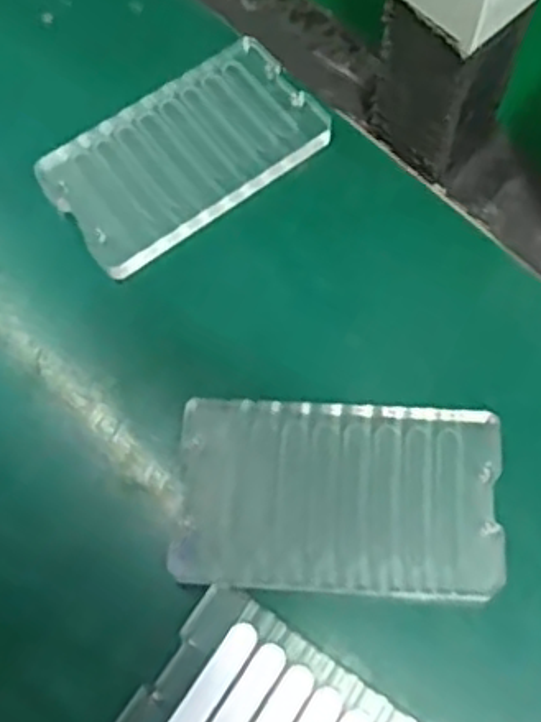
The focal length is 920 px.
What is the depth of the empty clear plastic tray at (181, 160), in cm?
41.9
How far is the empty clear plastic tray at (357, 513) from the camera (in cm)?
34.8
